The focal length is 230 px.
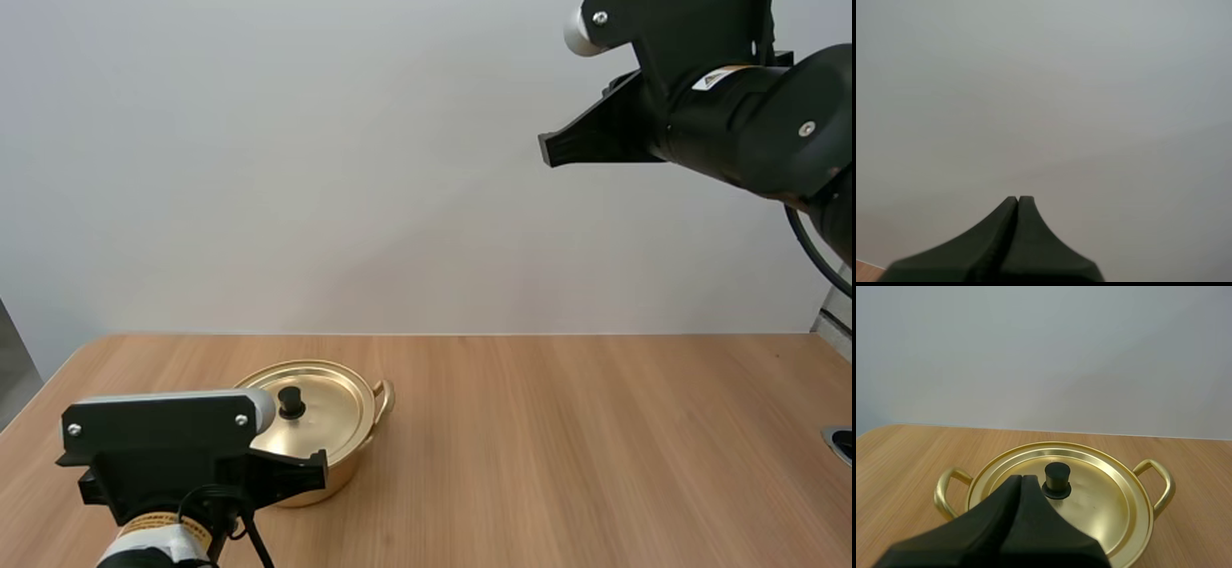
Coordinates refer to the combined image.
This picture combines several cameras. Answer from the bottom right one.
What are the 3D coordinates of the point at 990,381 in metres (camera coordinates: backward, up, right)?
(-0.401, 0.079, -0.102)

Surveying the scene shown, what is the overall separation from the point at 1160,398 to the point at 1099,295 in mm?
205

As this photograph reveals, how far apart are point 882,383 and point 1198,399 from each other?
57.1cm

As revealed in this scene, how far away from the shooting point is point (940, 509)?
0.635 ft

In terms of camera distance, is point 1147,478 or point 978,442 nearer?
point 1147,478

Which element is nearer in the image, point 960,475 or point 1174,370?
point 960,475

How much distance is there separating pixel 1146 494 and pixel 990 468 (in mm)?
157

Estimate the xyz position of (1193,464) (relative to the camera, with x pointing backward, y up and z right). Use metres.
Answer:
(-0.368, -0.062, 0.236)

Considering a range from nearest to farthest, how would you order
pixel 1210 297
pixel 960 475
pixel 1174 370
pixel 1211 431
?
pixel 960 475 < pixel 1210 297 < pixel 1174 370 < pixel 1211 431

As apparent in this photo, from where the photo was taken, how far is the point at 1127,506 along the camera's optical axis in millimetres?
208

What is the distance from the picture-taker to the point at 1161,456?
384 mm

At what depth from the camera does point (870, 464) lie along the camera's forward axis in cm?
34.5

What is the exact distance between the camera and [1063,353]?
37.1 centimetres

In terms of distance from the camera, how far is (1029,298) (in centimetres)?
33.0

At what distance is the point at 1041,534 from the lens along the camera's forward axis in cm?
6.1

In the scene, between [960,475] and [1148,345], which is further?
[1148,345]

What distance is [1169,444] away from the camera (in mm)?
418

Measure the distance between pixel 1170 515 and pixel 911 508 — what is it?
318mm

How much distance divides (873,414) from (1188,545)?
0.558 m

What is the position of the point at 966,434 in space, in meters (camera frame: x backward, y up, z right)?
(-0.429, -0.015, -0.154)

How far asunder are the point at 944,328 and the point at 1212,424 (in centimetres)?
50.6

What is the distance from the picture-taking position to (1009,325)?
35.1 cm

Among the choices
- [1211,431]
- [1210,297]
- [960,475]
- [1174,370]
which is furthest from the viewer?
[1211,431]
